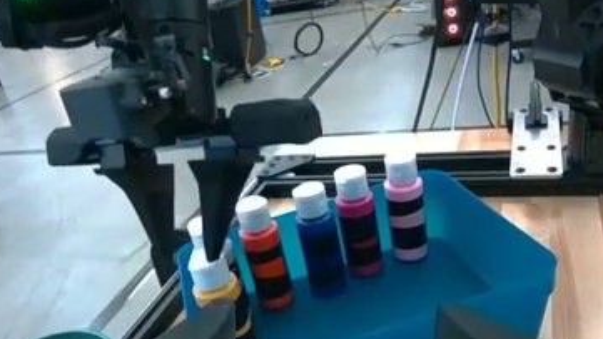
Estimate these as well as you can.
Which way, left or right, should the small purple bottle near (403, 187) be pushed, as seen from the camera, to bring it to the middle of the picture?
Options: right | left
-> left
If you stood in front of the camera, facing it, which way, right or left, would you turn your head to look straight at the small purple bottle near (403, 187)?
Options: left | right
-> left
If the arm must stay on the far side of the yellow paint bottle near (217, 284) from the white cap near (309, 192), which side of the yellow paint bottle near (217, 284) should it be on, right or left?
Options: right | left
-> left
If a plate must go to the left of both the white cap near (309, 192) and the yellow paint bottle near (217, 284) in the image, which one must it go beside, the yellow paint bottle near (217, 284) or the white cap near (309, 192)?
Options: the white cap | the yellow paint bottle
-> the yellow paint bottle
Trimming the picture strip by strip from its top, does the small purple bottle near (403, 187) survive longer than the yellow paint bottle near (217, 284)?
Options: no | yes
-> no
